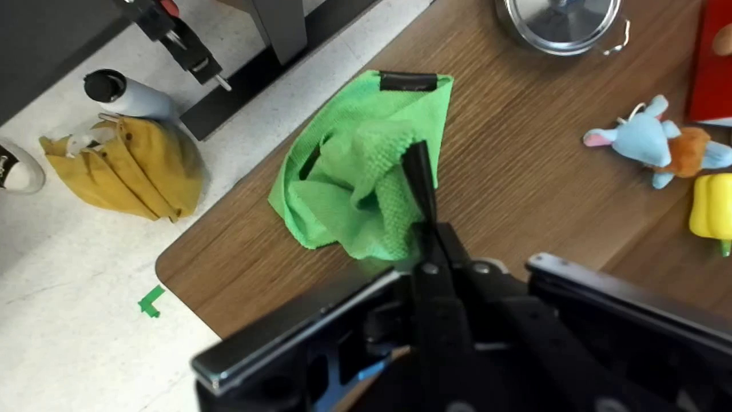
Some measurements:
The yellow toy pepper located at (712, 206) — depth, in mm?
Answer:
361
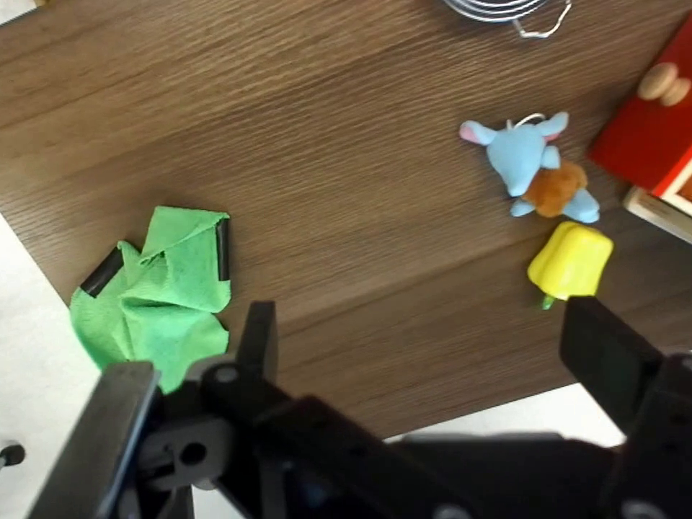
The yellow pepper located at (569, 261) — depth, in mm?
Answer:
395
